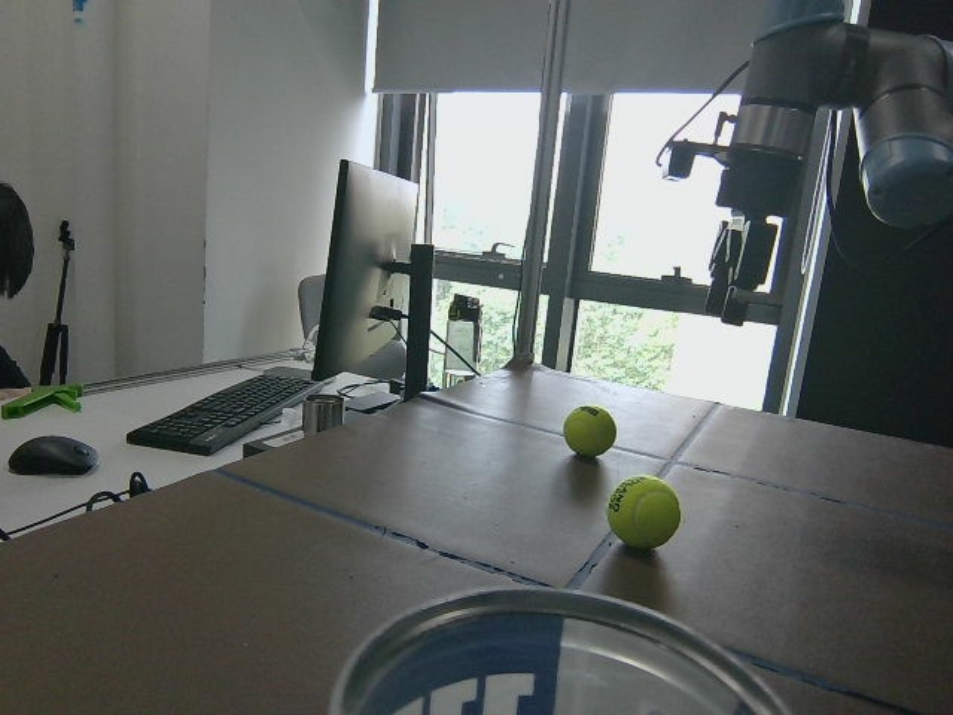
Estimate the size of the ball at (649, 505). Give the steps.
True size ≈ 6.6 cm
Endpoints: (619, 537), (669, 486)
Size in the image = sqrt((669 - 619)^2 + (537 - 486)^2) = 71 px
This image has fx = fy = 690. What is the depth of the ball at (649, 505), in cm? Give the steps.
Depth = focal length * true size / size in the image = 690 * 6.6 / 71 = 64.1 cm
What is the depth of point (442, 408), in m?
1.044
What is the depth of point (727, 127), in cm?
67.8
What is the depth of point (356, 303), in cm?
109.6
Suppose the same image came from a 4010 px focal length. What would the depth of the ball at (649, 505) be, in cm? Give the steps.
Depth = focal length * true size / size in the image = 4010 * 6.6 / 71 = 372.8 cm
